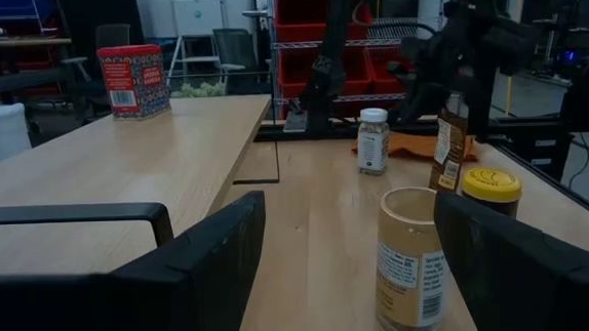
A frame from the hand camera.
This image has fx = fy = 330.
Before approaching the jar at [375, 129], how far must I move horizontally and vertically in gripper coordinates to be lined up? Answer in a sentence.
Move 77 millimetres right and 101 millimetres down.
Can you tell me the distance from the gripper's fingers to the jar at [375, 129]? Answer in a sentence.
It measures 449 millimetres.
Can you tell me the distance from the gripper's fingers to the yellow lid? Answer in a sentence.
It measures 229 millimetres.
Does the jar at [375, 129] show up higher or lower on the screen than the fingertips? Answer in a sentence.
The jar at [375, 129] is higher in the picture.
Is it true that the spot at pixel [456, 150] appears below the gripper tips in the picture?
No.
